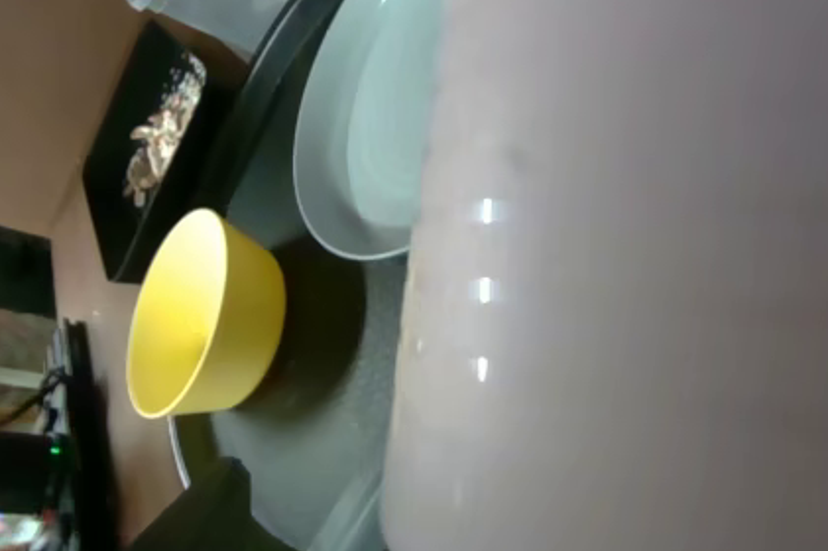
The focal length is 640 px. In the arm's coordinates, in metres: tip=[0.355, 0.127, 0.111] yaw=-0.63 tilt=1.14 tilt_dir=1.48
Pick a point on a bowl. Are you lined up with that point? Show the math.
Bowl: pixel (233, 266)
Where the gripper would land, going straight down: (704, 527)
Offset right in the picture ≈ -0.187 m
Offset up in the picture ≈ 0.131 m
Picture right, in the arm's axes = (cos(yaw), sin(yaw)) = (cos(-0.63), sin(-0.63)) = (0.808, -0.589)
Picture up, in the arm's axes = (-sin(yaw), cos(yaw)) = (0.589, 0.808)
Move = offset right × picture right + offset up × picture up = -0.187 × (0.808, -0.589) + 0.131 × (0.589, 0.808) = (-0.074, 0.216) m
New position = tip + move = (0.355, 0.127) + (-0.074, 0.216) = (0.281, 0.343) m
Length of the move = √((-0.074)² + 0.216²) = 0.228 m
Lined up (within 0.02 m)? 0.228 ≥ 0.02, so no
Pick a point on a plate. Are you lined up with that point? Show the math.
Plate: pixel (364, 119)
Where the gripper would land, going straight down: (704, 527)
Offset right in the picture ≈ -0.129 m
Offset up in the picture ≈ 0.211 m
Picture right, in the arm's axes = (cos(yaw), sin(yaw)) = (cos(-0.63), sin(-0.63)) = (0.808, -0.589)
Picture up, in the arm's axes = (-sin(yaw), cos(yaw)) = (0.589, 0.808)
Move = offset right × picture right + offset up × picture up = -0.129 × (0.808, -0.589) + 0.211 × (0.589, 0.808) = (0.020, 0.246) m
New position = tip + move = (0.355, 0.127) + (0.020, 0.246) = (0.375, 0.373) m
Length of the move = √(0.020² + 0.246²) = 0.247 m
Lined up (within 0.02 m)? 0.247 ≥ 0.02, so no
